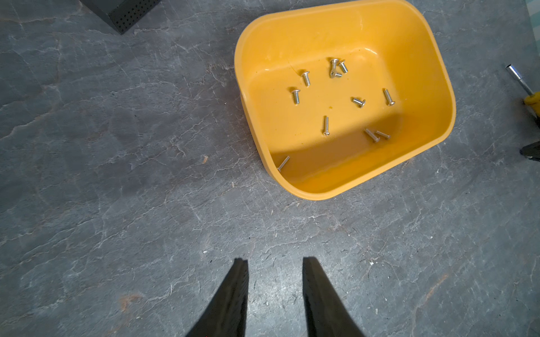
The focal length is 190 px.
the black box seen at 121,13 alignment move from the gripper axis	left: 6 in / up: 5 in
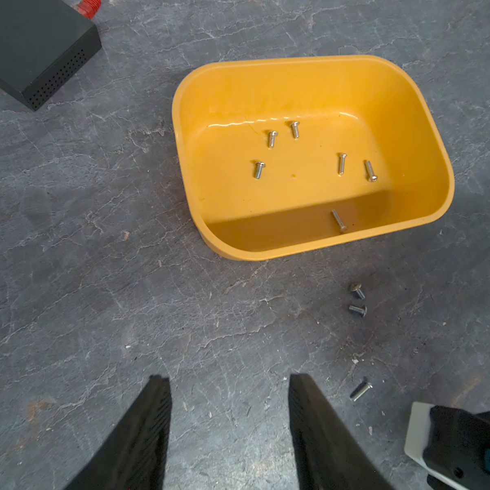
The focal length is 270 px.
the black box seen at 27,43 alignment move from the gripper axis	left: 7 in / up: 5 in
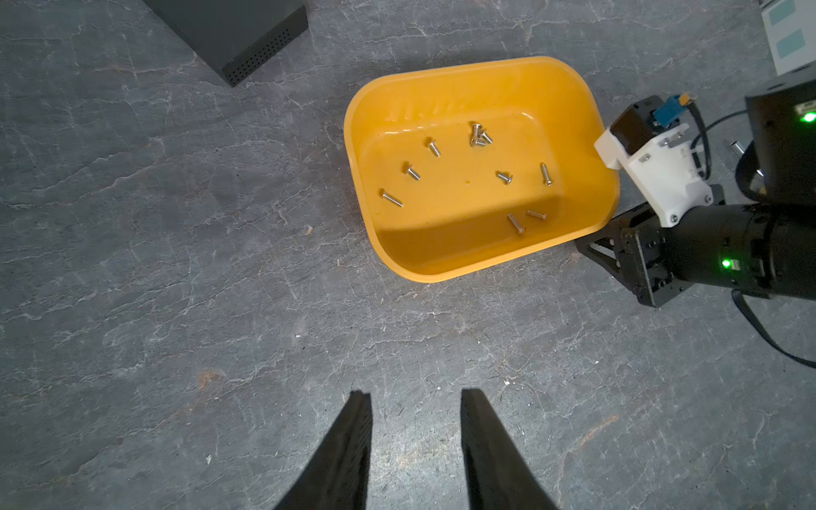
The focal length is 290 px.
the black box seen at 236,32 alignment move from the gripper axis	left: 6 in / up: 5 in
